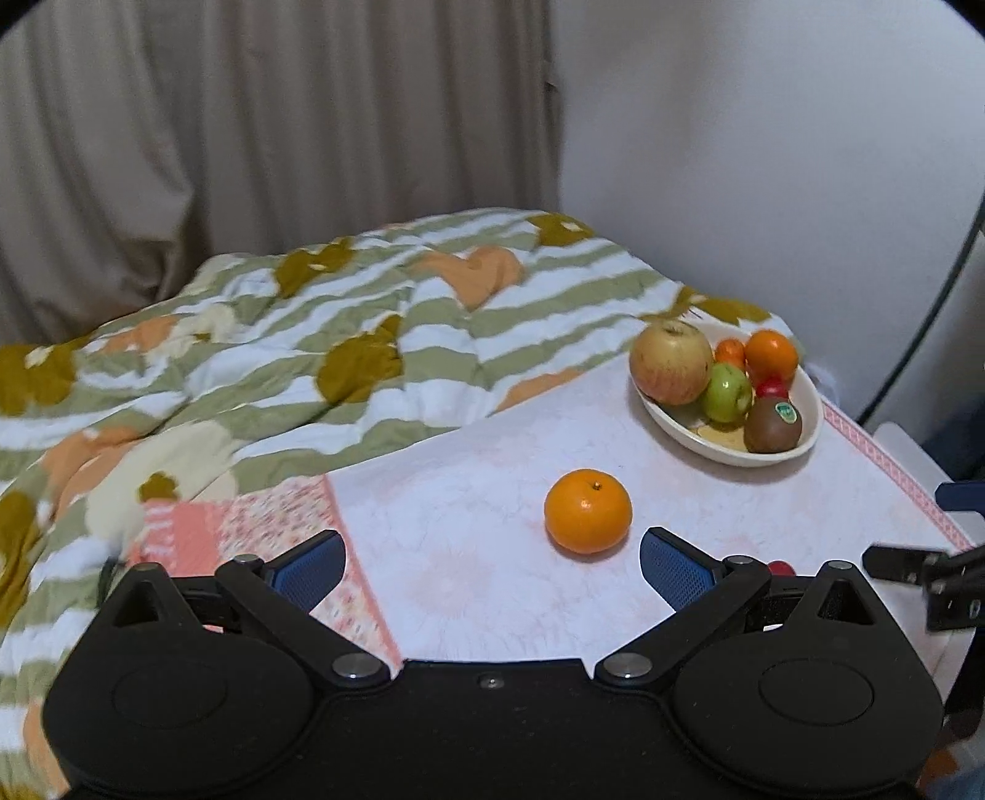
[request] What width must the gripper clear to close on the orange?
[reply] 6.0 centimeters
[request] The striped quilt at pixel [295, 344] vs the orange, which is nearer the lens?
[reply] the orange
